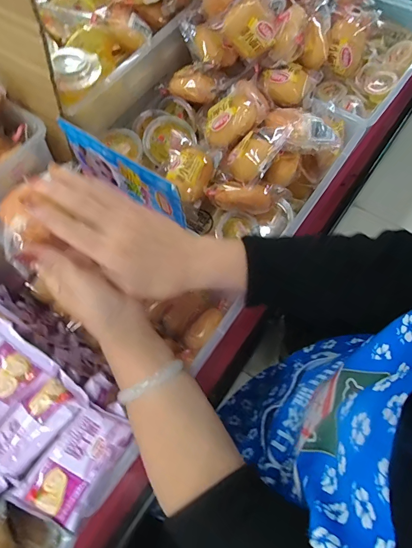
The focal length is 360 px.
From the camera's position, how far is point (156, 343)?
1.134 ft

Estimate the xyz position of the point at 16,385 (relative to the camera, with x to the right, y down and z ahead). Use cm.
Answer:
(-16.7, 9.8, 31.8)

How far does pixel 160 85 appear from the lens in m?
0.53

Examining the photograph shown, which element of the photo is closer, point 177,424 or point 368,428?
point 368,428

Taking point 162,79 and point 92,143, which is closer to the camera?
point 92,143

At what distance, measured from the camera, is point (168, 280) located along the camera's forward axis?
0.33m

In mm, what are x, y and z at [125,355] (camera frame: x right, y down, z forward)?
(-75, 75, 334)

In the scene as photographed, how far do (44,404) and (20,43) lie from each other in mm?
362

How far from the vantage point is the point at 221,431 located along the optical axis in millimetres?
340

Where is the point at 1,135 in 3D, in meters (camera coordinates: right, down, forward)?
(-0.258, -0.175, 0.455)

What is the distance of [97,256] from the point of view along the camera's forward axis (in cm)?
31.5

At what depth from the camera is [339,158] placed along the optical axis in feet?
1.61

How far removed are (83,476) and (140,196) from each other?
11.79 inches

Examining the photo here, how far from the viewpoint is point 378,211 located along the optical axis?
1.71m

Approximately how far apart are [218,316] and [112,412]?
0.619ft

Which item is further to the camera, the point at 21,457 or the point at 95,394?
the point at 95,394

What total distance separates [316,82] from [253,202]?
0.23 metres

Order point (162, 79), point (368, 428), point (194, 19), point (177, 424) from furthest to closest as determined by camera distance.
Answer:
1. point (162, 79)
2. point (194, 19)
3. point (177, 424)
4. point (368, 428)

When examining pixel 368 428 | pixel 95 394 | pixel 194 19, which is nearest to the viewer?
pixel 368 428

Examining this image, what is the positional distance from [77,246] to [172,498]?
22.6cm

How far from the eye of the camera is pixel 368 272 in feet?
1.34

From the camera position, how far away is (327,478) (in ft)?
1.01

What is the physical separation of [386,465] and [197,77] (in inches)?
19.42
